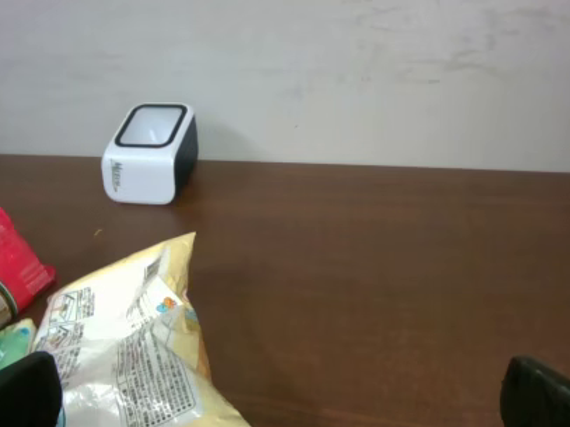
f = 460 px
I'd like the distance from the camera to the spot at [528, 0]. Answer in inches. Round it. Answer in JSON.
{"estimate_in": 20}
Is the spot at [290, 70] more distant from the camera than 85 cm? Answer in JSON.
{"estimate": false}
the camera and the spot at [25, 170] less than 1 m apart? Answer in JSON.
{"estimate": true}
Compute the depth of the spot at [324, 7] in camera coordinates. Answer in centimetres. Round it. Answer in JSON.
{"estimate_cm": 53}
